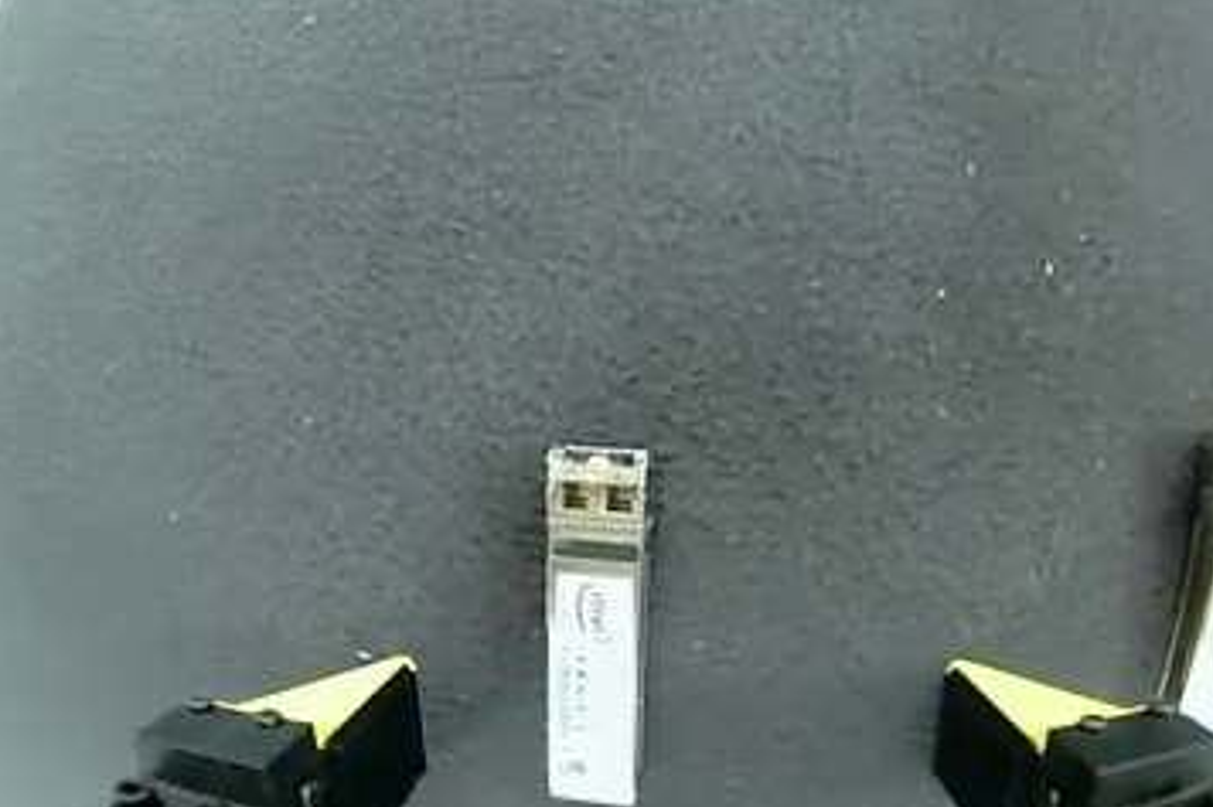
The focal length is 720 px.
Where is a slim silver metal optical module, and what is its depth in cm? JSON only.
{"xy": [594, 481], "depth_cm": 10.0}
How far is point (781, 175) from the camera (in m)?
0.106
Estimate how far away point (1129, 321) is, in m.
0.102
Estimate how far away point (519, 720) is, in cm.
10.9
